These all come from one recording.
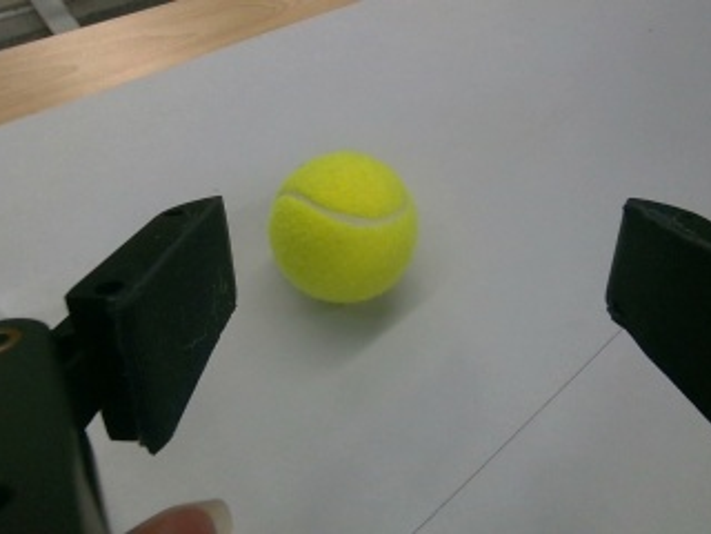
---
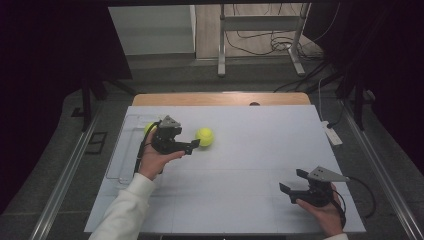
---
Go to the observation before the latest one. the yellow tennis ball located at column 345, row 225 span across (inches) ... 2.4
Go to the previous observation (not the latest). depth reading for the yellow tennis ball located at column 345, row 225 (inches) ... 7.4
